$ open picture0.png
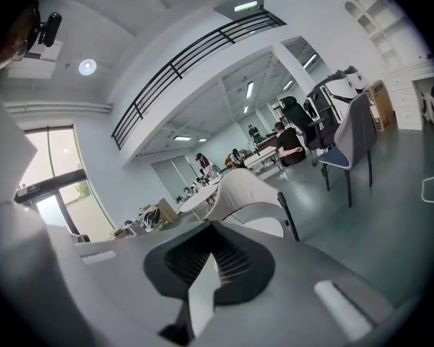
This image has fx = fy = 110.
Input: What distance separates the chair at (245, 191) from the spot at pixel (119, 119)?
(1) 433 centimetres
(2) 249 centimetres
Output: 1
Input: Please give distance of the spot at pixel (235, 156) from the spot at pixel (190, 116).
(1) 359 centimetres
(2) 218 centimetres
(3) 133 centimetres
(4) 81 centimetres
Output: 2
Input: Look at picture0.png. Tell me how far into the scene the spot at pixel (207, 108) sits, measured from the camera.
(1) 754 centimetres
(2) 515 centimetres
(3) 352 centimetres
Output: 3
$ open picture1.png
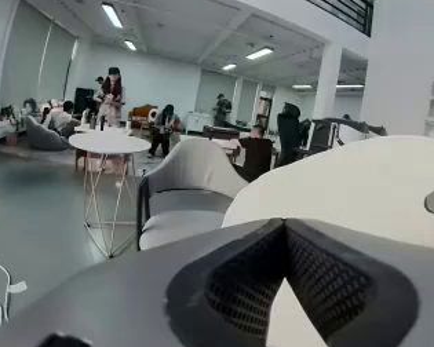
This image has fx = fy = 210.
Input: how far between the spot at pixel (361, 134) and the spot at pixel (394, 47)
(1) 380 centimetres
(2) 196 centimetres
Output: 2
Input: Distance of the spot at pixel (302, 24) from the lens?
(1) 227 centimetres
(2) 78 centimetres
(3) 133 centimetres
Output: 1
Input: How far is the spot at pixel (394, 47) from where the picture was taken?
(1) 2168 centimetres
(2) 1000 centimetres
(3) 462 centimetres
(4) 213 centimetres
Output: 4
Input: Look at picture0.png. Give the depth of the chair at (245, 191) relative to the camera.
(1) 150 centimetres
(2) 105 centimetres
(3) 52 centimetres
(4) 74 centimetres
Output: 4
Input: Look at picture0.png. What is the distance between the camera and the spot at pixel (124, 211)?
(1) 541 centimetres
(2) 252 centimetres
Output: 2
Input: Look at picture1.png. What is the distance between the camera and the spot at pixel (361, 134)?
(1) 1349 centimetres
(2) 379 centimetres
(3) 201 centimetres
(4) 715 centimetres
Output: 3
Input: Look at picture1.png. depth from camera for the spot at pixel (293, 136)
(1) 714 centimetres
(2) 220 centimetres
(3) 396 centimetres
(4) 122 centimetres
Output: 2
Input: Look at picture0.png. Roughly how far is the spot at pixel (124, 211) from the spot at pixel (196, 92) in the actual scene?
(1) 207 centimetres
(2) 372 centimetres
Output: 2
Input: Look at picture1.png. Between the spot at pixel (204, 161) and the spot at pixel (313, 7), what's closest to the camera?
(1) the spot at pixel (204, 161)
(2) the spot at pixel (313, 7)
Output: 1
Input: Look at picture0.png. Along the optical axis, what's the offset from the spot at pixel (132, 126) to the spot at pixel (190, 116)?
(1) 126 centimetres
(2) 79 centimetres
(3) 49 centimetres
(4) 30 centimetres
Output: 2
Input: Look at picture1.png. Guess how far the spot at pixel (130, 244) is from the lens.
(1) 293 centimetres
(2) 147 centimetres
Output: 2
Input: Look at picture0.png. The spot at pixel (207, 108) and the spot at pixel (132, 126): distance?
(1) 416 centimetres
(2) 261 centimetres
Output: 2
